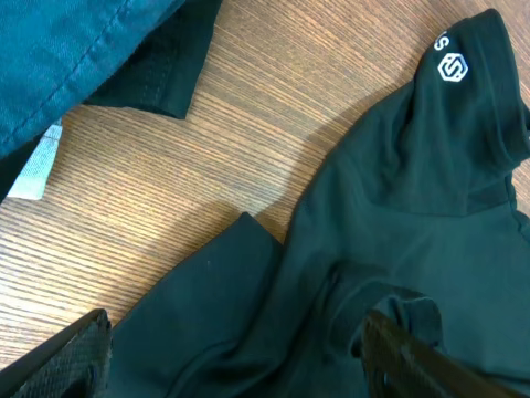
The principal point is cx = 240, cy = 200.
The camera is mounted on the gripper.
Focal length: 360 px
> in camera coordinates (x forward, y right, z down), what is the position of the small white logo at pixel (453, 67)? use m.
(0.242, 0.146, -0.090)
